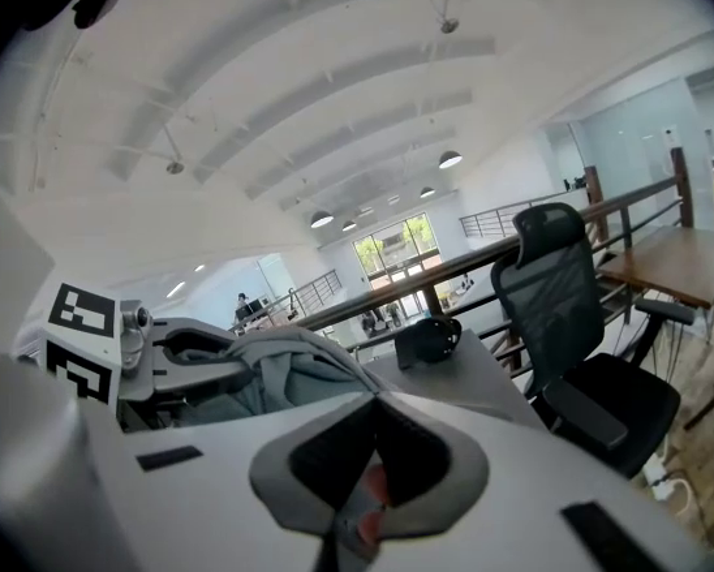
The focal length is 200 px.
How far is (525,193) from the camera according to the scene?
10.195 feet

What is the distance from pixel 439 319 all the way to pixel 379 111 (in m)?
4.380

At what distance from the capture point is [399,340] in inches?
29.58

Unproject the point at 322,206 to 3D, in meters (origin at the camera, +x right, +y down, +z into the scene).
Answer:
(-1.152, -2.589, 6.191)

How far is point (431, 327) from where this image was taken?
0.703 m

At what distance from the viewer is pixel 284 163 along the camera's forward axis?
150.13 inches

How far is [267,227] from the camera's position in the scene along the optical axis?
477.8cm

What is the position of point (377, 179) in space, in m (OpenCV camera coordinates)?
(0.569, -3.293, 5.613)

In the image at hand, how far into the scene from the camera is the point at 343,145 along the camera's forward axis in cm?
363.4

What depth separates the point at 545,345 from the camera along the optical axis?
0.477m

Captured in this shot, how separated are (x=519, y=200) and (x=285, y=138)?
198.13 inches

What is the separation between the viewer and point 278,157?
3529mm

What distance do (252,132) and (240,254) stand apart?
88.68 inches

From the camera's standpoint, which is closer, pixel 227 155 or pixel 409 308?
pixel 227 155

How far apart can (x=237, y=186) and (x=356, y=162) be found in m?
2.887

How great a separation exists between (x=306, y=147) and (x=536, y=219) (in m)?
4.476

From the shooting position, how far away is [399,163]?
16.616 feet

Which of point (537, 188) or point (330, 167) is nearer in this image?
point (537, 188)

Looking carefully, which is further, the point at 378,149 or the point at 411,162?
the point at 411,162

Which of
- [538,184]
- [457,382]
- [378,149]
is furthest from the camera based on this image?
[378,149]

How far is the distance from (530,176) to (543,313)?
4.259 metres

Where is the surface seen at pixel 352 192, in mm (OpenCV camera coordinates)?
(-183, -2990, 5961)

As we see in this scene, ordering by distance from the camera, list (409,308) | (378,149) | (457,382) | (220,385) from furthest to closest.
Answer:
(409,308), (378,149), (457,382), (220,385)
